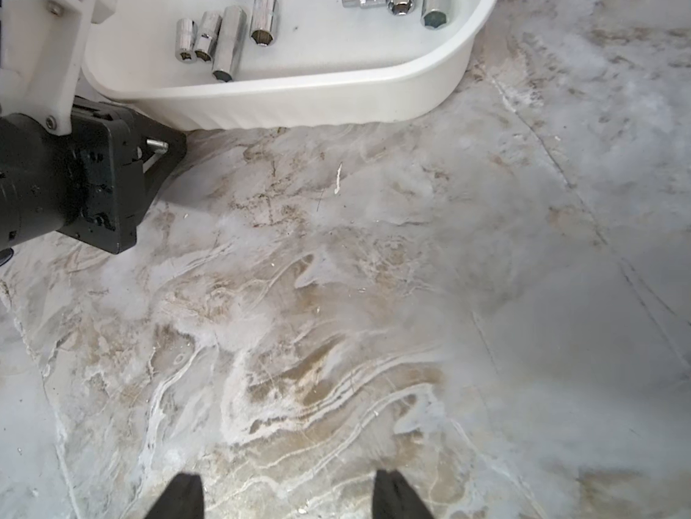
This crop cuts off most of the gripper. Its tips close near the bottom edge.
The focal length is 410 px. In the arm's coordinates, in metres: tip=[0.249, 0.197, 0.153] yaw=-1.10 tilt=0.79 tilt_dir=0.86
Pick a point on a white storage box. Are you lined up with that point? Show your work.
White storage box: pixel (356, 86)
Where the gripper would land if lowered straight down: (385, 424)
Gap right in the image ≈ 0.005 m (as if seen from straight overhead; perspective puts the point's pixel left of the landing spot)
Gap up in the image ≈ 0.150 m
Image right, in the arm's axes = (cos(yaw), sin(yaw)) = (cos(-1.10), sin(-1.10)) = (0.454, -0.891)
Image up, in the arm's axes = (-sin(yaw), cos(yaw)) = (0.891, 0.454)
Move = gap right · image right + gap up · image up = 0.005 · (0.454, -0.891) + 0.150 · (0.891, 0.454) = (0.136, 0.064) m
New position = tip + move = (0.249, 0.197) + (0.136, 0.064) = (0.385, 0.261) m
Distance to move = √(0.136² + 0.064²) = 0.150 m
Lined up (within 0.02 m)? 0.150 ≥ 0.02, so no
